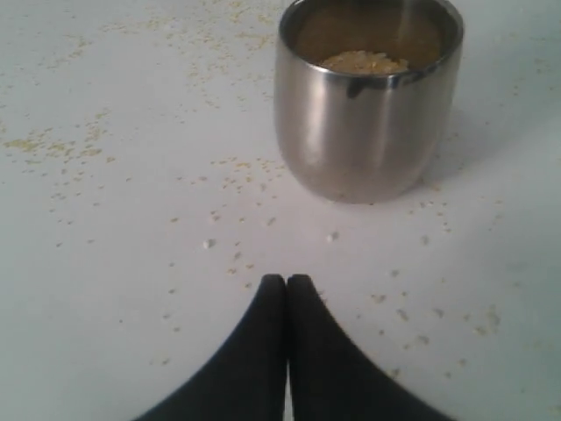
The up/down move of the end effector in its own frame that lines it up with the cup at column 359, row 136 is 4 centimeters up.
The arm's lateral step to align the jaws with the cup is 3 centimeters right.
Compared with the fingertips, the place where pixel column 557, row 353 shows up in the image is lower.
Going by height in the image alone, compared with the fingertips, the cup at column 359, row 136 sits higher.
